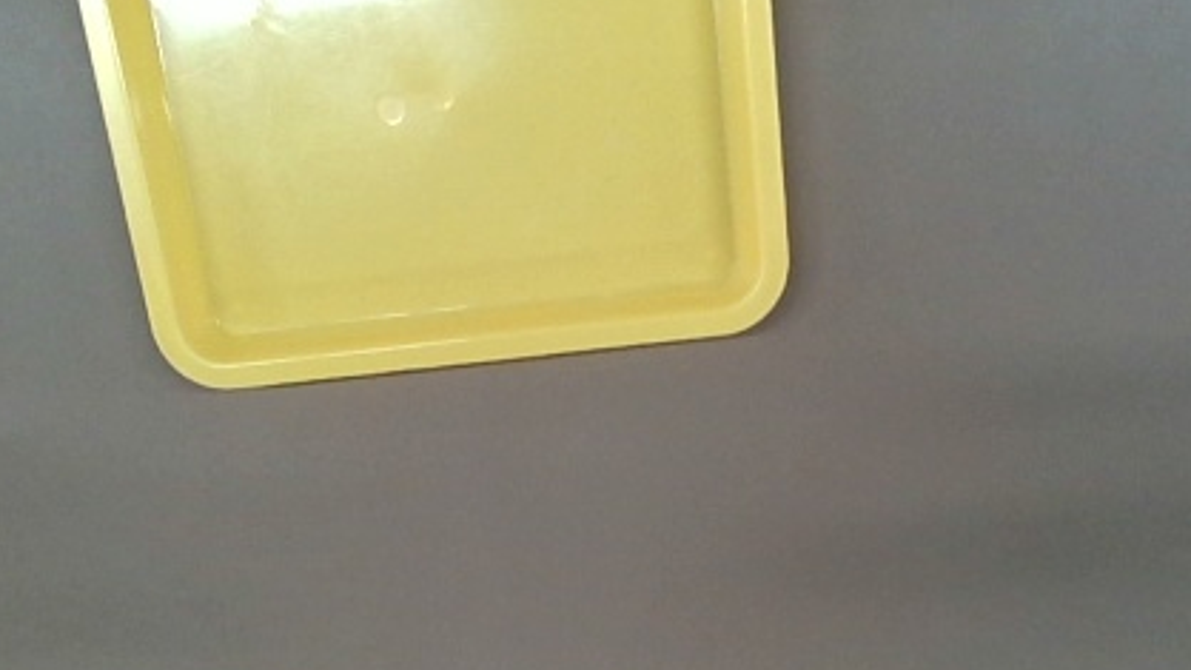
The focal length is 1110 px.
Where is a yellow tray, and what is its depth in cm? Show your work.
Position in the image: (437, 55)
Edge pixels: (108, 125), (770, 44)
Span in the image = √((770 − 108)² + (125 − 44)²) = 667 px
Actual span ≈ 33.4 cm
Distance = focal length × actual span ÷ span in the image = 1110 × 33.4 ÷ 667 = 55.6 cm
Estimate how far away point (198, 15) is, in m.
0.56
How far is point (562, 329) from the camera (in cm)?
57.8
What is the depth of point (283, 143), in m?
0.58
